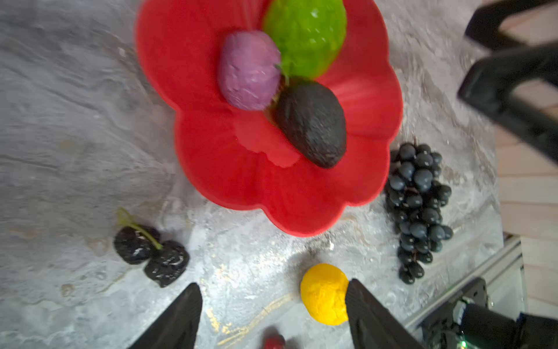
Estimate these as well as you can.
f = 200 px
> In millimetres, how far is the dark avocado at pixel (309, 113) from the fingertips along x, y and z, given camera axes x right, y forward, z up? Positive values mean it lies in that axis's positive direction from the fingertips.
32, 77, 105
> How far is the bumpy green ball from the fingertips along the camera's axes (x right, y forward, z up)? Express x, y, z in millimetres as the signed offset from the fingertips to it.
27, 64, 167
